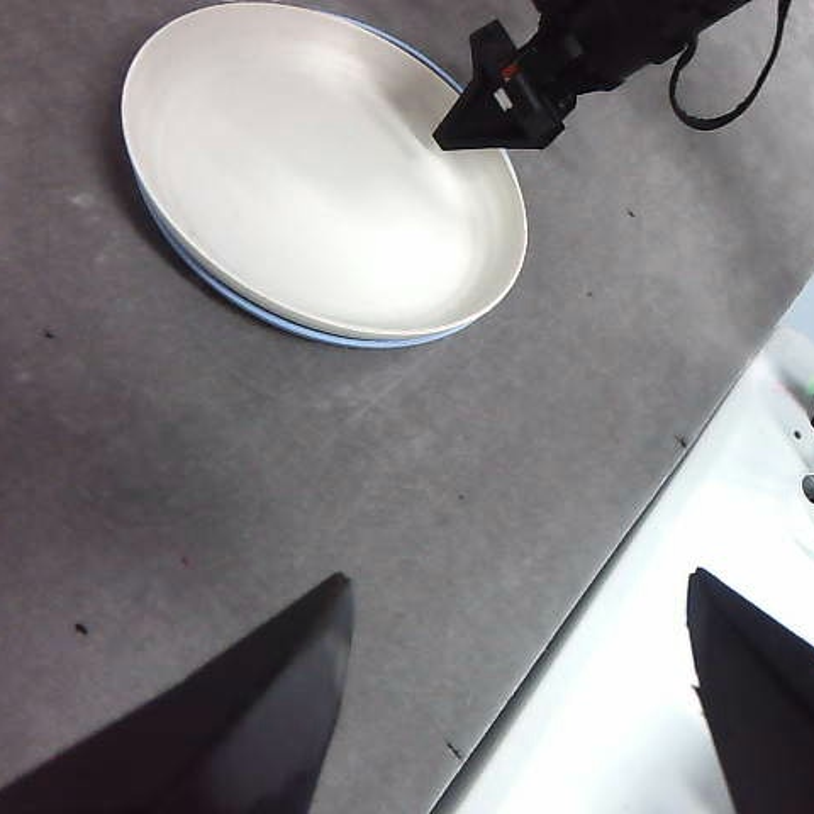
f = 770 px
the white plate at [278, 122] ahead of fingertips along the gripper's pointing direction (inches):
13.1
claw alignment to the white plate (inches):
left 5.1, then up 2.7
